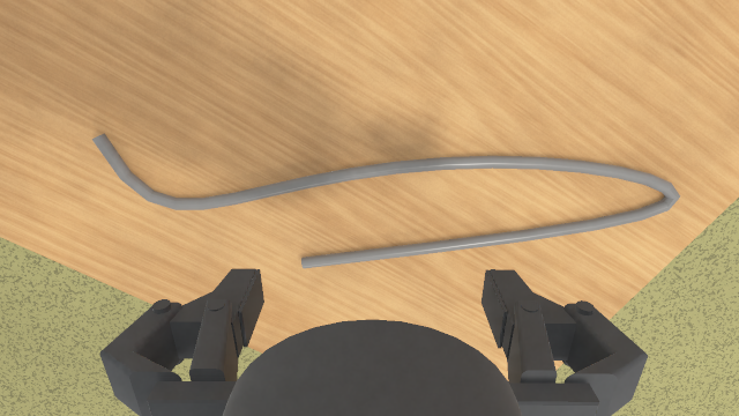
The surface at (226, 116) or the surface at (724, 259), farther from camera? -> The surface at (724, 259) sits farther back.
The surface at (370, 282) — depth? -> 9.7 inches, roughly.
quick q: the surface at (303, 117) under 6 inches from the cam? -> nope
Depth estimate for the surface at (7, 324), please. -> Somewhere near 10.1 inches.
Let me check the distance from the surface at (7, 324) to the surface at (724, 259). -> It's about 16.9 inches.
Quick one: depth of the surface at (2, 260)? -> Approximately 9.4 inches.
